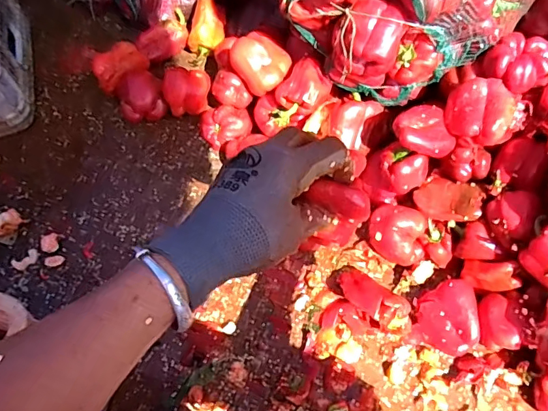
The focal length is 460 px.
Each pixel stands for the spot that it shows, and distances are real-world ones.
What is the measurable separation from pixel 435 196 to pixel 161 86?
1.770ft

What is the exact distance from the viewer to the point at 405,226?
0.711 meters

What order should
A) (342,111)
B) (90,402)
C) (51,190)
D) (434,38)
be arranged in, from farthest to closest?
(51,190)
(342,111)
(434,38)
(90,402)

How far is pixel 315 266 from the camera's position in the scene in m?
0.758

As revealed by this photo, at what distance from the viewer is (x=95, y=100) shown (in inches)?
38.16

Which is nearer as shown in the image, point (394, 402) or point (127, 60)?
point (394, 402)

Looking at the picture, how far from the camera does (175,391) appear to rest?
0.690 meters

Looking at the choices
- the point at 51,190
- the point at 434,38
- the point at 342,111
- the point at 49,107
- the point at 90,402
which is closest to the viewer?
the point at 90,402

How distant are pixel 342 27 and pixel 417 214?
30.3 cm

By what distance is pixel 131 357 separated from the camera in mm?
272

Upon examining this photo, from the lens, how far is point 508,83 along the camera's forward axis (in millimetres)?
635

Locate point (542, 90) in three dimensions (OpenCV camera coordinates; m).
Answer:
(0.387, -0.166, 0.642)

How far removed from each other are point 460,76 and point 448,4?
13.8 cm

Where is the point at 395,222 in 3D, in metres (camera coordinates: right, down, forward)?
(0.190, 0.026, 0.712)

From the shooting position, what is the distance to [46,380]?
0.242 metres

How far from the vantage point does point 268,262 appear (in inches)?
12.07

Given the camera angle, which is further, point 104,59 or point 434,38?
point 104,59

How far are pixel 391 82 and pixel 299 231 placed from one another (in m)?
0.487

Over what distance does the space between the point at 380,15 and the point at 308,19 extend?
10.6cm

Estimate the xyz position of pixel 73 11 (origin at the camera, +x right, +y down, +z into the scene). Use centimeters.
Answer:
(-44.9, -43.6, 106.3)

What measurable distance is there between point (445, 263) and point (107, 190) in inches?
23.70

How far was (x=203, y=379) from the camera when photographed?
69.1 centimetres

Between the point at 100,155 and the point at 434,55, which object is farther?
the point at 100,155
